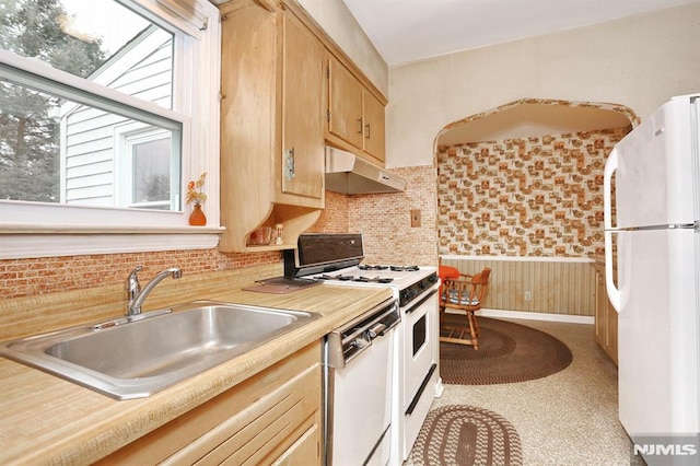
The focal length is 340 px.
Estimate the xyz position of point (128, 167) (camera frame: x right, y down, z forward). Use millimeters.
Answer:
(-920, -270, 1397)

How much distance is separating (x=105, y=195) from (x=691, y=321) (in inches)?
89.0

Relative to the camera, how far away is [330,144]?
7.19 feet

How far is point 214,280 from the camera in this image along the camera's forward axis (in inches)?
62.5

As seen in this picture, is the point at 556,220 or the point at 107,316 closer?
the point at 107,316

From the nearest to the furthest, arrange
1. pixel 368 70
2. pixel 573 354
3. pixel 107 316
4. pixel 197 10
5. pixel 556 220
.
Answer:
1. pixel 107 316
2. pixel 197 10
3. pixel 368 70
4. pixel 573 354
5. pixel 556 220

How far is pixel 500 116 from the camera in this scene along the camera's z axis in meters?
3.86

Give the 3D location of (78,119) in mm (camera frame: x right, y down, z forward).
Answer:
(-996, -415, 1232)

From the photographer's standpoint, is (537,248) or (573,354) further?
(537,248)

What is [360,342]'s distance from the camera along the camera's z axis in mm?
1233

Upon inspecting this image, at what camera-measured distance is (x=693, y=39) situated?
2.18 meters

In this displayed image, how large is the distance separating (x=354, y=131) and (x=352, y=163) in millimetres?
592

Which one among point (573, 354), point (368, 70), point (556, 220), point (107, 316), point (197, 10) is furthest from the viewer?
point (556, 220)

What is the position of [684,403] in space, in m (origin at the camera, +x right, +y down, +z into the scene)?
(1.25, 0.64, 1.26)

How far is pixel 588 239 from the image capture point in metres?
4.33

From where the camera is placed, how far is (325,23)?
6.53 feet

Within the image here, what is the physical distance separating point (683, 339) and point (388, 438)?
1255 millimetres

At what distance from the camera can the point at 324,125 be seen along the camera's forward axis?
6.64ft

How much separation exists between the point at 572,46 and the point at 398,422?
2811 mm

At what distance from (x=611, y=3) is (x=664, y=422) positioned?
2.47 meters

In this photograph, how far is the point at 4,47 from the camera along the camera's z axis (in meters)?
1.04

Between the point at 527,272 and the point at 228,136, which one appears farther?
the point at 527,272

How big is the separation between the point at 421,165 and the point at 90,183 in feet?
7.56
